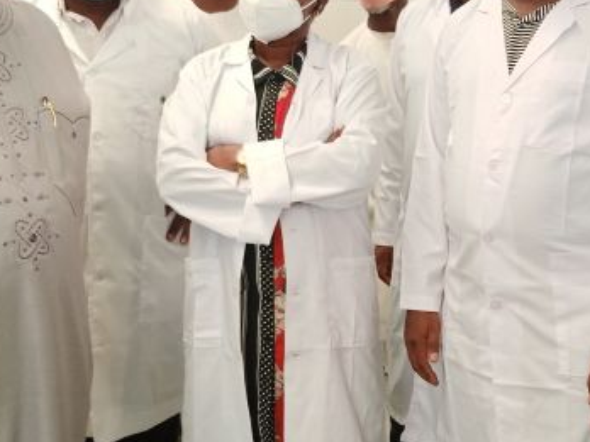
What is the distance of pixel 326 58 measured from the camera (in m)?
1.87

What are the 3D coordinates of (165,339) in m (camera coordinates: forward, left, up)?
(2.17, 0.34, -0.31)

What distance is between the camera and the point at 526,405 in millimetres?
1500

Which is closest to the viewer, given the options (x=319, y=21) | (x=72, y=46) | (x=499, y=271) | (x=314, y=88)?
(x=499, y=271)

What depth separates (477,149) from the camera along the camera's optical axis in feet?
5.07

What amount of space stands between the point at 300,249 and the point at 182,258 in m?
0.55

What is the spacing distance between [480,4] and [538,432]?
34.2 inches

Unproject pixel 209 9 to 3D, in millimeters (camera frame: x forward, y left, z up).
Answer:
(2900, 307, 765)

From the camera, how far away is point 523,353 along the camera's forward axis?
1499 millimetres

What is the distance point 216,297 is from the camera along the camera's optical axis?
1.76m

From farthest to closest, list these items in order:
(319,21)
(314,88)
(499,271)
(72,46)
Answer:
(319,21)
(72,46)
(314,88)
(499,271)

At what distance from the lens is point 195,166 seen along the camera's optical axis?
1.73 meters

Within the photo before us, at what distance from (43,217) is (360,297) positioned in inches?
26.7

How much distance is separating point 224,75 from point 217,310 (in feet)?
1.77

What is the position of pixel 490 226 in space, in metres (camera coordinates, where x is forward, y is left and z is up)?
(1.51, -0.37, -0.01)

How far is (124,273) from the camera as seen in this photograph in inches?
83.8

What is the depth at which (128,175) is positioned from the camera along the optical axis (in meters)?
2.13

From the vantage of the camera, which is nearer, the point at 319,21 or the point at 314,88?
the point at 314,88

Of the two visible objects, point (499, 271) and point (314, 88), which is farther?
point (314, 88)

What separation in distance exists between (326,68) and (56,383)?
88 cm

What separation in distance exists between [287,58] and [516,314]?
799 millimetres

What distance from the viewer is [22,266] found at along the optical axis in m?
1.54
